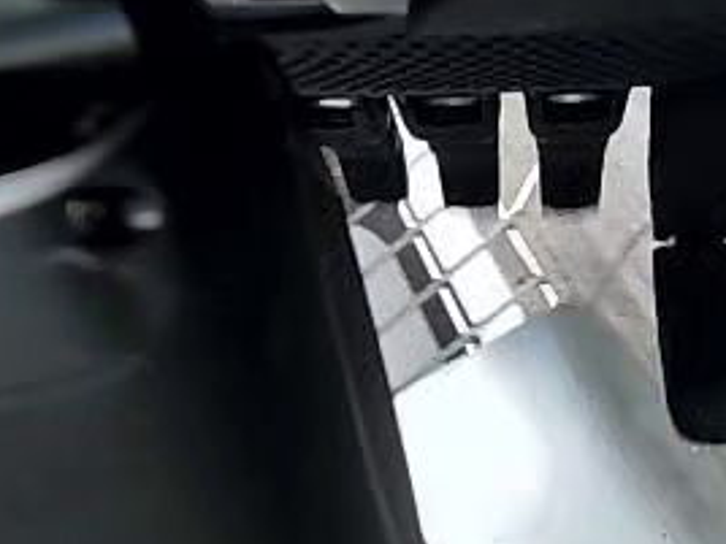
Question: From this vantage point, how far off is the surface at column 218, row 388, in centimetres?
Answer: 5.3

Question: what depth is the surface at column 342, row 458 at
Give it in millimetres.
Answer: 61

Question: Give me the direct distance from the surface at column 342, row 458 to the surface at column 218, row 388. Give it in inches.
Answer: 0.5

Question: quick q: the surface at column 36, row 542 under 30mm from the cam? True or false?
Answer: False

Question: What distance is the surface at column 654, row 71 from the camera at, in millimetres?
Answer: 84

